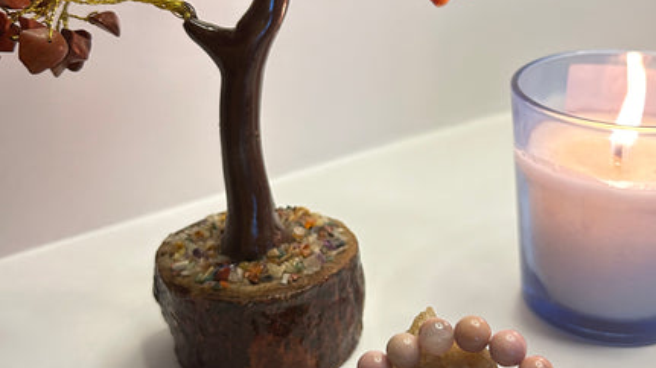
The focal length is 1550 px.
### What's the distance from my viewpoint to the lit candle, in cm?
Roughly 42.6 centimeters.

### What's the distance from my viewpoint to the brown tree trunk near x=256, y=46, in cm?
Roughly 40.8 centimeters.

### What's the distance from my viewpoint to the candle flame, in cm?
Roughly 45.6 centimeters.

